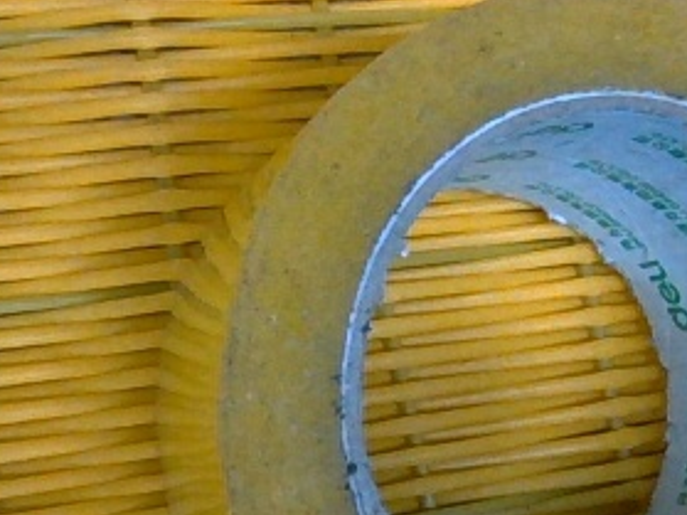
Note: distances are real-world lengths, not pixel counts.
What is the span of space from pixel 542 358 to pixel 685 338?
0.024 m

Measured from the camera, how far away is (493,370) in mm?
178

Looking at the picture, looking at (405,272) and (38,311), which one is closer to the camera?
(38,311)

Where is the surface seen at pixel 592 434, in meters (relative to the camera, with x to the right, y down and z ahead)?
(0.044, 0.032, 0.181)

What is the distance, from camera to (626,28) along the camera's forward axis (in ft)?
0.450

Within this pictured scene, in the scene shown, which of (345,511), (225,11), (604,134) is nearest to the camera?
(345,511)

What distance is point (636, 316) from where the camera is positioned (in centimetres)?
18.8

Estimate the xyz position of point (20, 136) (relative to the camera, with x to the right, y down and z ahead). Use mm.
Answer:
(-53, -20, 158)

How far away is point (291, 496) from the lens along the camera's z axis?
4.36 inches

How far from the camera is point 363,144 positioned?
122mm

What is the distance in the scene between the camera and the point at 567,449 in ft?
0.588

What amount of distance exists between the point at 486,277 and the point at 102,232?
0.068 meters

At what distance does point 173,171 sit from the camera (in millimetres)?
164

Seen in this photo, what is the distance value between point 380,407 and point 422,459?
11 mm

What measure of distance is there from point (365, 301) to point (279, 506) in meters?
0.026

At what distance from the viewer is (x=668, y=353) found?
0.184 metres

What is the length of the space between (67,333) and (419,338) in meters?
0.061

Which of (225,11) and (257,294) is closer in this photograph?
(257,294)

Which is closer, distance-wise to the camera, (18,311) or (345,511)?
(345,511)

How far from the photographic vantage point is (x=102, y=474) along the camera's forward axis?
153 mm

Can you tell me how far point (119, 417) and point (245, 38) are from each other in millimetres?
69

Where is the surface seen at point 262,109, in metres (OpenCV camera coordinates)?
(-0.014, -0.025, 0.172)

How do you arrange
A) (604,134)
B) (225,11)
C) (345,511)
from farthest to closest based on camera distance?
(225,11)
(604,134)
(345,511)
